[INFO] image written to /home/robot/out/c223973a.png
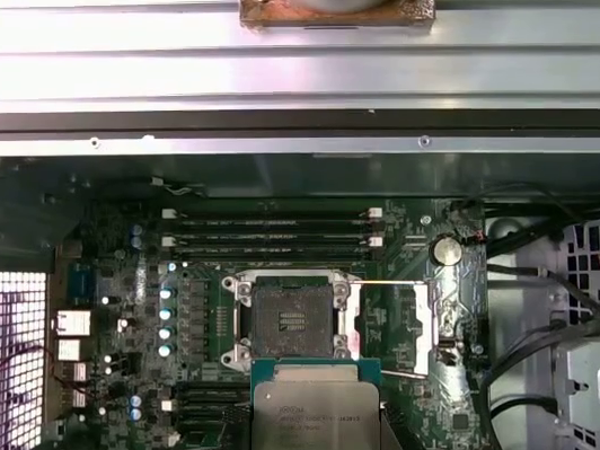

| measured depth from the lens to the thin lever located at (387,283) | 328 millimeters |
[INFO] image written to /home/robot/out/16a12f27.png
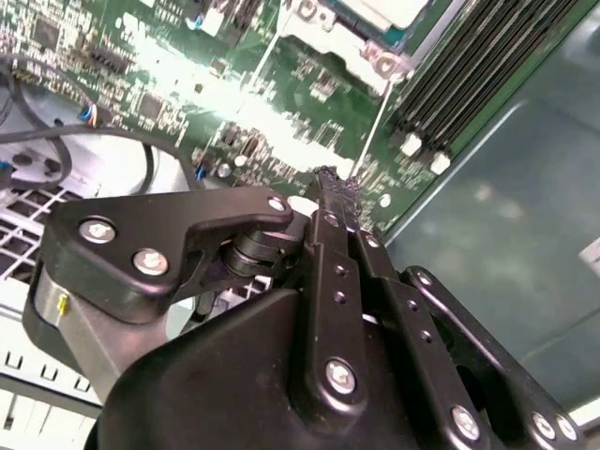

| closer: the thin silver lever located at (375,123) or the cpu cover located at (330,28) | The cpu cover |
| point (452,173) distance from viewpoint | 214 millimeters |
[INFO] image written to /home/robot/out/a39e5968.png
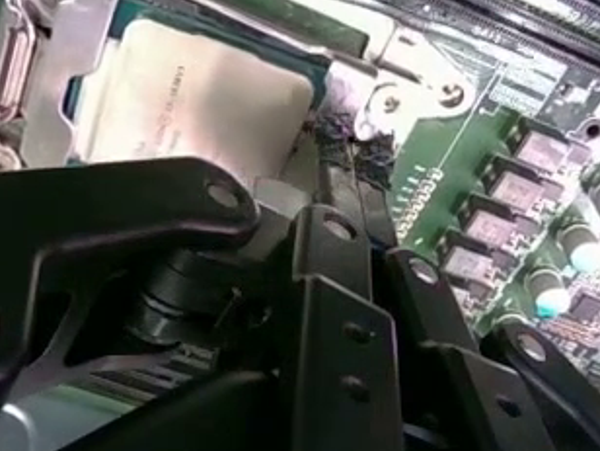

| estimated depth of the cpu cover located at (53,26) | 146 millimeters |
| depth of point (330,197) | 136 millimeters |
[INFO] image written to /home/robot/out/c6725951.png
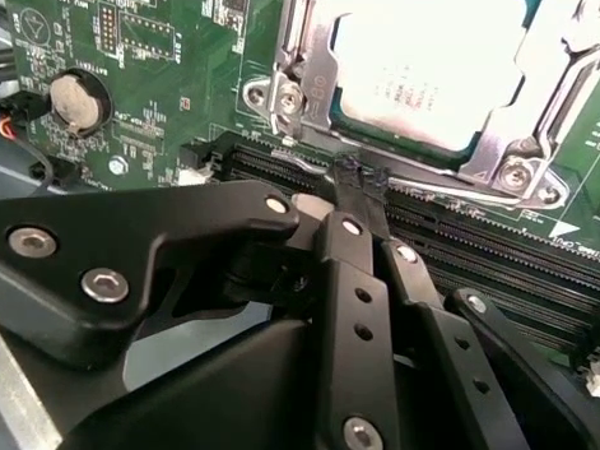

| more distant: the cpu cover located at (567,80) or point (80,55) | Point (80,55) |
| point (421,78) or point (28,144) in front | Point (421,78) |
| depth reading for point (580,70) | 123 millimeters |
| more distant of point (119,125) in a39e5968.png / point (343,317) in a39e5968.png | Point (119,125) in a39e5968.png |
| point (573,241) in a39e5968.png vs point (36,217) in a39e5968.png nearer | Point (36,217) in a39e5968.png |
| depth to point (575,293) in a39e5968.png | 189 millimeters |
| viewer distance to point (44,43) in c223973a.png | 366 millimeters |
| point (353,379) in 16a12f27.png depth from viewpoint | 64 millimeters |
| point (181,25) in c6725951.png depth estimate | 158 millimeters |
